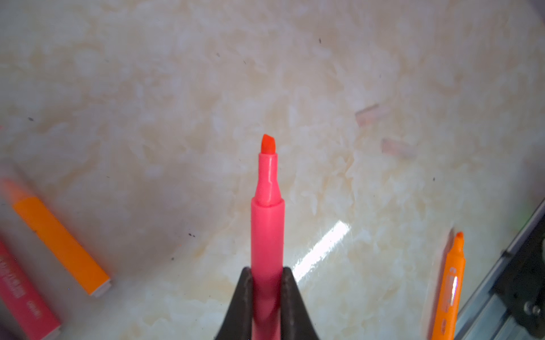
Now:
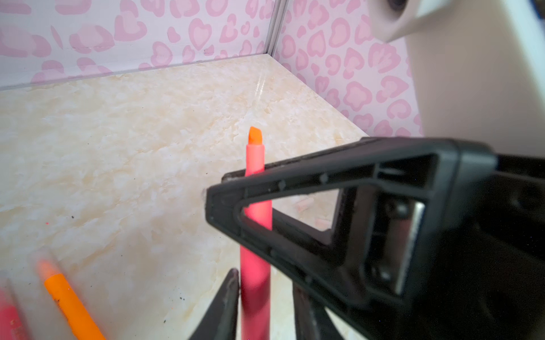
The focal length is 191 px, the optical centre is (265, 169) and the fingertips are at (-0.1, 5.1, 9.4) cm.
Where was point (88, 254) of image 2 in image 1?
[65, 173]
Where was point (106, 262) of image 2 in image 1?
[90, 185]
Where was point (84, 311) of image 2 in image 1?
[73, 242]
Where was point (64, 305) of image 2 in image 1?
[46, 237]
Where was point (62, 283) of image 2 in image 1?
[38, 210]
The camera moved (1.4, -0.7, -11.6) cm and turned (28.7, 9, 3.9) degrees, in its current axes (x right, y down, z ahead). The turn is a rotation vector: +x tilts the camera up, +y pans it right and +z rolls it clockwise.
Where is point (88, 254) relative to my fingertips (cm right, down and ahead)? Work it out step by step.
In image 1: (65, 173)
Lens distortion: small
Without the rotation = (65, 173) rotated by (-28.7, -9, -3.9) degrees = (-61, 317)
Disparity in x = -61 − 88 = -149 px
Pixels from centre = -61 − 265 = -326 px
Depth = (focal length × move right − pixels from centre × move ahead) ÷ disparity = (191 × 1.4 − (-326) × (-11.6)) ÷ (-149) = (267.4 − 3781.6) ÷ (-149) = -3514.2 ÷ (-149) = 23.6 cm
Right of the camera ≈ -21.9 cm
Down from the camera ≈ 9.9 cm
Offset = (right, down, depth) − fingertips = (-21.9, 9.9, 23.6) − (-0.1, 5.1, 9.4) = (-21.8, 4.8, 14.2) cm
Is that point where the fingertips would close? no
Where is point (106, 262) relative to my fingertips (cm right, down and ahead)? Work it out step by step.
In image 1: (90, 185)
Lens distortion: small
Without the rotation = (90, 185) rotated by (-28.7, -9, -3.9) degrees = (-27, 334)
Disparity in x = -27 − 106 = -133 px
Pixels from centre = -27 − 265 = -292 px
Depth = (focal length × move right − pixels from centre × move ahead) ÷ disparity = (191 × 1.4 − (-292) × (-11.6)) ÷ (-133) = (267.4 − 3387.2) ÷ (-133) = -3119.8 ÷ (-133) = 23.5 cm
Right of the camera ≈ -19.6 cm
Down from the camera ≈ 10.8 cm
Offset = (right, down, depth) − fingertips = (-19.6, 10.8, 23.5) − (-0.1, 5.1, 9.4) = (-19.5, 5.7, 14.1) cm
Is that point where the fingertips would close? no
